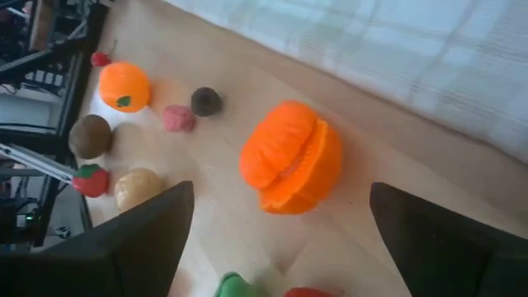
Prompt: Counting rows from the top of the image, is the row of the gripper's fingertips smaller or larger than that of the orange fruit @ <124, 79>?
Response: The row number is larger for the gripper's fingertips.

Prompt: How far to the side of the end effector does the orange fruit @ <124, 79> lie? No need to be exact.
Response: Should be 16 cm to the left.

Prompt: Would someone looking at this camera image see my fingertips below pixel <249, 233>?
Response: No.

